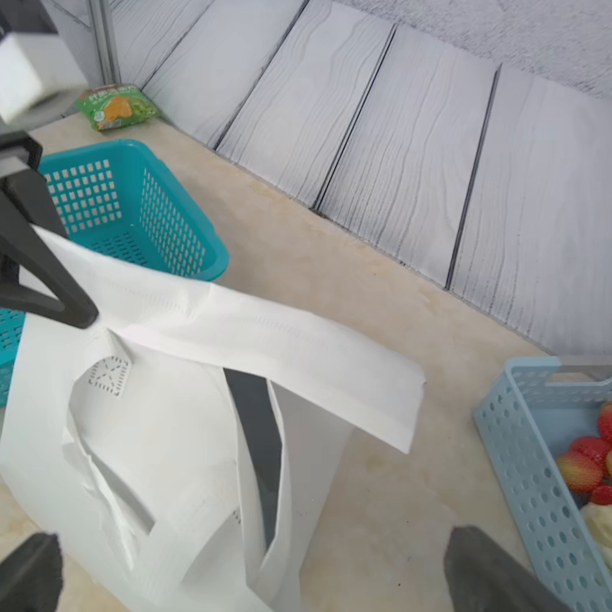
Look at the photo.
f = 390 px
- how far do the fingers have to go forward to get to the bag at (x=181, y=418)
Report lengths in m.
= 0.099
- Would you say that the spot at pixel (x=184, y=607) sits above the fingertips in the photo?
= no
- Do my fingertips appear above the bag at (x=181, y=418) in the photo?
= no
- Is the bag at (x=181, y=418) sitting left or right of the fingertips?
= left
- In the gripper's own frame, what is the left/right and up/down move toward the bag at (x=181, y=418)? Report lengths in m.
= left by 0.037 / down by 0.052
